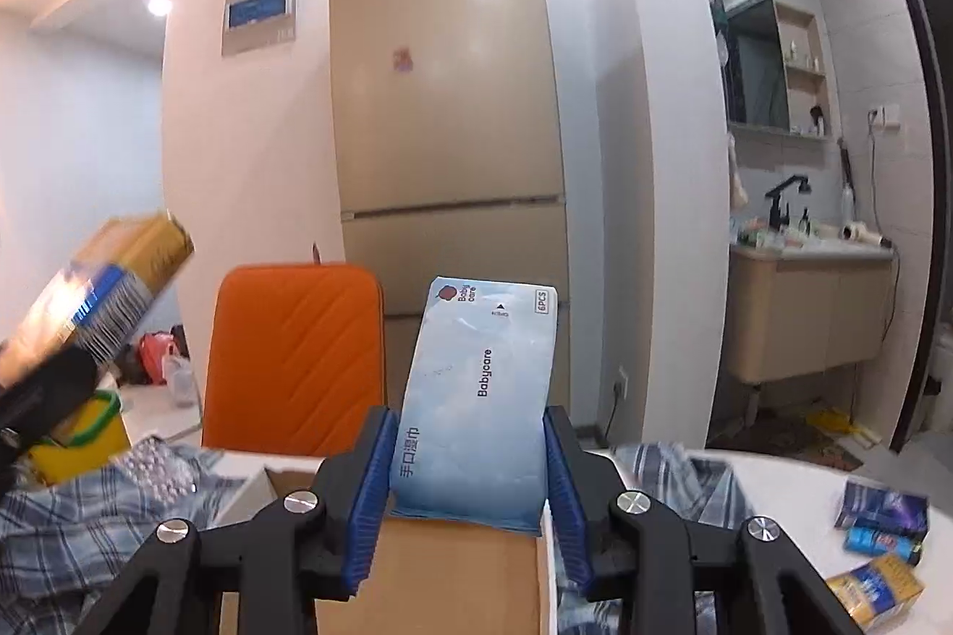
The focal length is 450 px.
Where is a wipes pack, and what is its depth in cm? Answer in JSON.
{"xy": [469, 442], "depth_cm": 10.9}
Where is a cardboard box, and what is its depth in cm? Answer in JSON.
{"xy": [450, 629], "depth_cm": 23.0}
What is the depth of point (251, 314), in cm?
65.5
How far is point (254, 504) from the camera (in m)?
0.314
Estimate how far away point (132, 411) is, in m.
2.026
